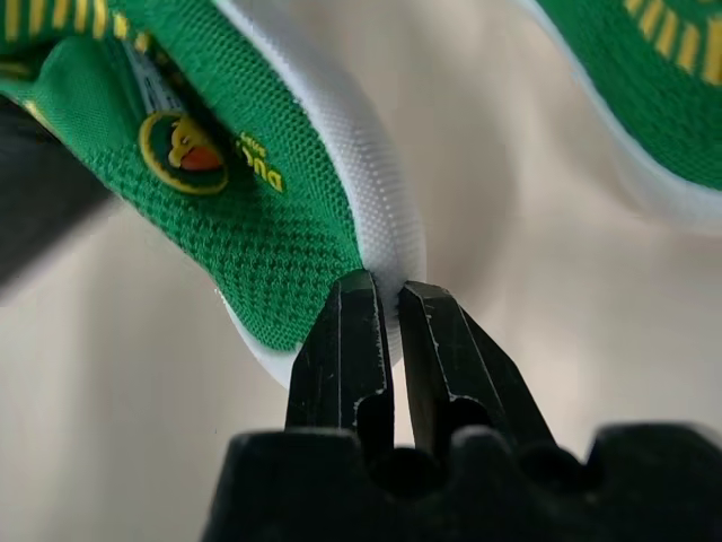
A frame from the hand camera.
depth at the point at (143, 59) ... 11.8 centimeters.
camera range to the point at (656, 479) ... 4.9 centimeters.
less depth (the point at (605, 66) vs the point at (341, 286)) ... The point at (341, 286).
